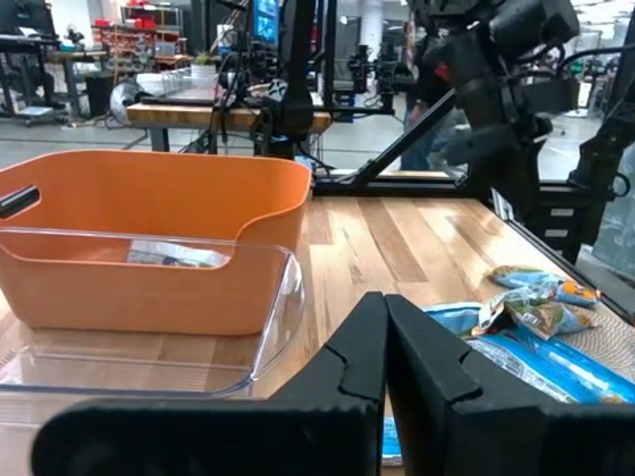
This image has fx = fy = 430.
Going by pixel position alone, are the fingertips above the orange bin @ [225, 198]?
No
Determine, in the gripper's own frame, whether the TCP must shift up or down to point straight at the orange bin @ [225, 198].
Down
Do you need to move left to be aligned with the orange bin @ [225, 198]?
Yes
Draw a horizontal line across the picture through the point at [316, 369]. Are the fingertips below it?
No
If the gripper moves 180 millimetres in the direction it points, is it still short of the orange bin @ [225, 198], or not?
Yes
